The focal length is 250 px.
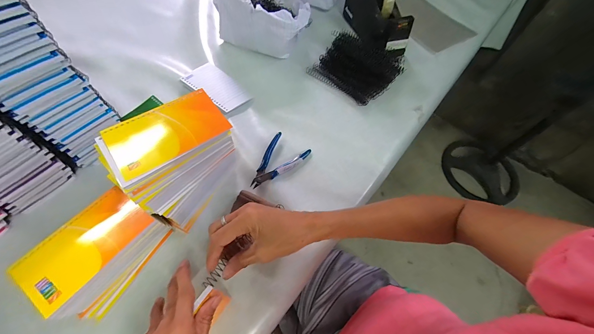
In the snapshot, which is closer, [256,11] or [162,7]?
[256,11]

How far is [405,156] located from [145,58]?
1.226 m

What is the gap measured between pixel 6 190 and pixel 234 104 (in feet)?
1.159

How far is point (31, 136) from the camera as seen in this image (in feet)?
1.111

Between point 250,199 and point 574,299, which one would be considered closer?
point 574,299

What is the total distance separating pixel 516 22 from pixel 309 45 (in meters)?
1.217

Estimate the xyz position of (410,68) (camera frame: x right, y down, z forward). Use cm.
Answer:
(25.9, -22.5, 57.7)

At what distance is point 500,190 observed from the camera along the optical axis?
1506mm

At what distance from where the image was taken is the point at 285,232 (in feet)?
0.891

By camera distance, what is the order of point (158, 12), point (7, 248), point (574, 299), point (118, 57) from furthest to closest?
point (158, 12)
point (118, 57)
point (7, 248)
point (574, 299)

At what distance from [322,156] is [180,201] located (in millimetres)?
253

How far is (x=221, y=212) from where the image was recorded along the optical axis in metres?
0.398

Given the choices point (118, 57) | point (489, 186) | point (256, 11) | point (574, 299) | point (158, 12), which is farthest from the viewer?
point (489, 186)

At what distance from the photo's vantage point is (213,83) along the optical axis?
508mm

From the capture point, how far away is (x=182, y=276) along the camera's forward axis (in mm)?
286

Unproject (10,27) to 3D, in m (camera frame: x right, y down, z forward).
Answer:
(-0.313, -0.152, 0.275)

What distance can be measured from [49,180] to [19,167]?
0.046m

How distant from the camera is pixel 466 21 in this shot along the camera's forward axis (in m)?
0.727

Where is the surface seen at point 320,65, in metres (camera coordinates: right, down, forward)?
(0.055, -0.231, 0.575)

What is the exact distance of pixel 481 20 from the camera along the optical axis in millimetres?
722

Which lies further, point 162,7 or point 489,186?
point 489,186

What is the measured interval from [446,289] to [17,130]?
4.606 ft

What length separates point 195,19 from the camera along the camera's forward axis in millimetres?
666
